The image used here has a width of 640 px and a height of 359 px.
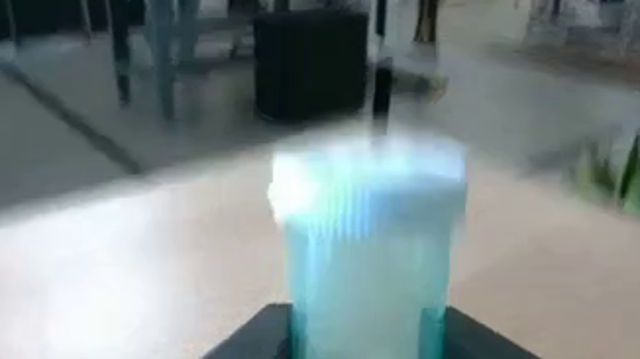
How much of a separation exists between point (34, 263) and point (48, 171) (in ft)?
8.556

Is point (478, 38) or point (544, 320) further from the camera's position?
point (478, 38)

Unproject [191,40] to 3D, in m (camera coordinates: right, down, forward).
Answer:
(-0.618, -0.664, 3.098)

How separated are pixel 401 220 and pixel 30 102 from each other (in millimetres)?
3670

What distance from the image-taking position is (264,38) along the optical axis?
2.992 m

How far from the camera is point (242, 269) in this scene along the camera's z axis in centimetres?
17.7

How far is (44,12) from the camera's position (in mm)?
4200

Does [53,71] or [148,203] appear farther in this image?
[53,71]

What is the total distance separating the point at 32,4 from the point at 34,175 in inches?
81.96

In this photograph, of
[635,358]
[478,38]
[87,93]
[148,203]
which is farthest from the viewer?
[478,38]

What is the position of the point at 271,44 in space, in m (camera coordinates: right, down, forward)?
(-0.221, -0.614, 2.957)

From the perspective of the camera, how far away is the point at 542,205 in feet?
0.700

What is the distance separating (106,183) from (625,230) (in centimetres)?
247.3

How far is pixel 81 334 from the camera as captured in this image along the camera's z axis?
149 millimetres

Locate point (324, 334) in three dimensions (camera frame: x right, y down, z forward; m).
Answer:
(0.001, 0.023, 0.093)

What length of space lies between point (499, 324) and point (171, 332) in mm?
79

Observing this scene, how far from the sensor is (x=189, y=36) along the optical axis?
303.0 centimetres

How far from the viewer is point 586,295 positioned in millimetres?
164

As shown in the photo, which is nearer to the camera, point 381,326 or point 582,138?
point 381,326

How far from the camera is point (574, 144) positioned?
9.759ft

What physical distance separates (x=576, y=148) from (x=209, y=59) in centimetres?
182.4

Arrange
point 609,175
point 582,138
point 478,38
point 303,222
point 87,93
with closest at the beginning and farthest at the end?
point 303,222, point 609,175, point 582,138, point 87,93, point 478,38

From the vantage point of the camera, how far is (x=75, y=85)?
146.07 inches
